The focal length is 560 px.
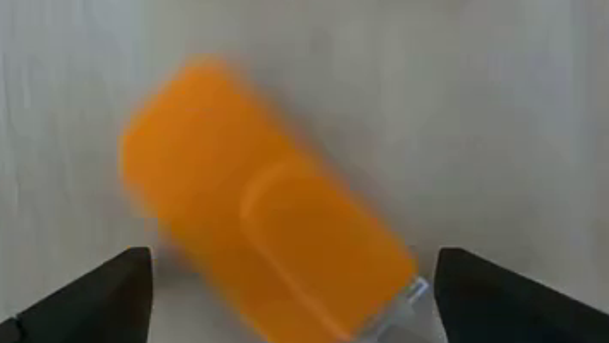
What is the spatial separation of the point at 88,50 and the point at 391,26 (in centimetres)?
6.1

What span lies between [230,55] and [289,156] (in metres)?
0.024

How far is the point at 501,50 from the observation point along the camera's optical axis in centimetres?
11.9

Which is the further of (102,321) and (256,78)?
(256,78)

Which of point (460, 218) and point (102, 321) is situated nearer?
point (102, 321)

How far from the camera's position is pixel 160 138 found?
0.343 ft

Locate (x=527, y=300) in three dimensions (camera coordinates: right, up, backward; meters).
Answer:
(0.032, -0.019, -0.085)

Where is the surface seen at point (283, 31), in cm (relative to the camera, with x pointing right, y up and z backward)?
(-0.4, 2.8, -11.3)

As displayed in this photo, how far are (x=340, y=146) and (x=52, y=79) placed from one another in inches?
2.34

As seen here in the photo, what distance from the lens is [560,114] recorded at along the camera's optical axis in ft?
0.397

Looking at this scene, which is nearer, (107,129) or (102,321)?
(102,321)

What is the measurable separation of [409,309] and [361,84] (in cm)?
4.7

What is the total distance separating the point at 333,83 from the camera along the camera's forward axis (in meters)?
0.114

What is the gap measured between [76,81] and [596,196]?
0.359ft

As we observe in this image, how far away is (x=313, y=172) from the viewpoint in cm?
10.8

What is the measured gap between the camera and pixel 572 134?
0.121m

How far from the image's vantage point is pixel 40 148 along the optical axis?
0.348 feet

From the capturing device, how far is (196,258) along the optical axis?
10.5 centimetres

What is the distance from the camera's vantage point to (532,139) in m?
0.120

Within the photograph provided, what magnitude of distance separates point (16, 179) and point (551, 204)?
0.360 ft

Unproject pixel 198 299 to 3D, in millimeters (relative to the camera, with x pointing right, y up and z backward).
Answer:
(-22, -26, -111)
